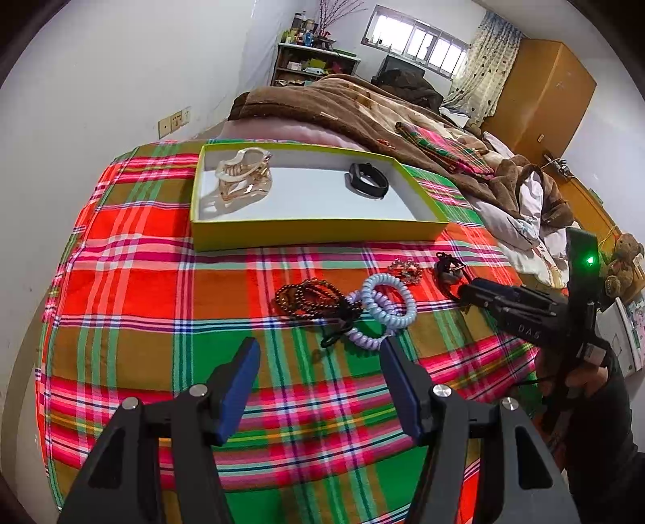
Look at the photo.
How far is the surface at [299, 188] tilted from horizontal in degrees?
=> Roughly 1°
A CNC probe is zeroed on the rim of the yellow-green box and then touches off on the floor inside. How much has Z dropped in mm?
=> Roughly 30 millimetres
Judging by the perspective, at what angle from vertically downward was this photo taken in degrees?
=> Roughly 43°
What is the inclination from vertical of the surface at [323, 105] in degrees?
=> Roughly 76°
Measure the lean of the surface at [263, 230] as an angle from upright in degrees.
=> Roughly 1°
